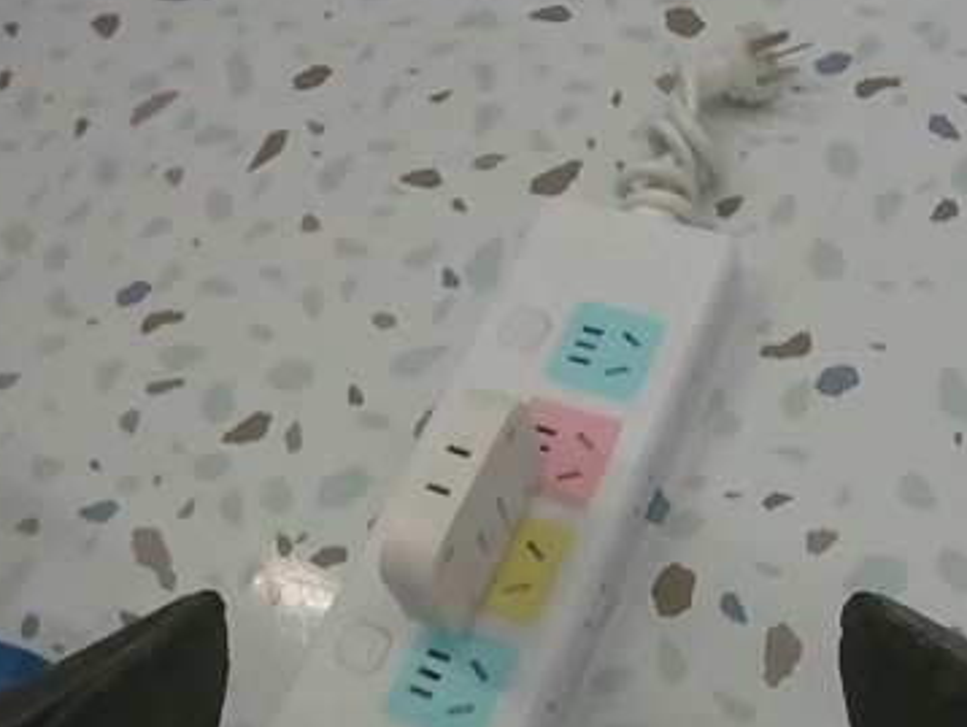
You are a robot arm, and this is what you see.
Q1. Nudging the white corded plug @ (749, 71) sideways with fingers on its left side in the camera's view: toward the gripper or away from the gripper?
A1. away from the gripper

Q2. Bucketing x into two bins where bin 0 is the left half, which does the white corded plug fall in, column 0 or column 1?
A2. column 1

